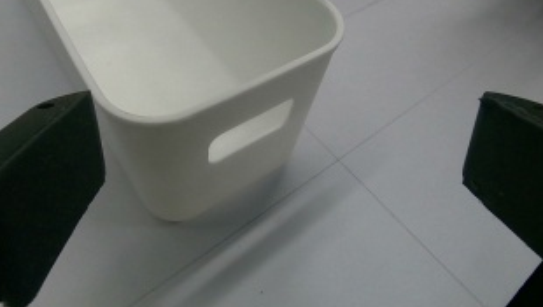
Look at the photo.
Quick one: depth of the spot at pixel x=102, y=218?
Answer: ~19.1 cm.
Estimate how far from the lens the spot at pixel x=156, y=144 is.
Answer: ~12.3 cm.
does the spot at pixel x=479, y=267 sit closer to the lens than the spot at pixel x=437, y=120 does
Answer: Yes.
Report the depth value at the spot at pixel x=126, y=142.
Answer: ~12.7 cm.
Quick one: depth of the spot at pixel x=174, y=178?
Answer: ~14.6 cm.
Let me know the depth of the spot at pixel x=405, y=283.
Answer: ~19.1 cm.
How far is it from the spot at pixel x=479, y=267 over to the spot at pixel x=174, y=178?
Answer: ~16.1 cm.
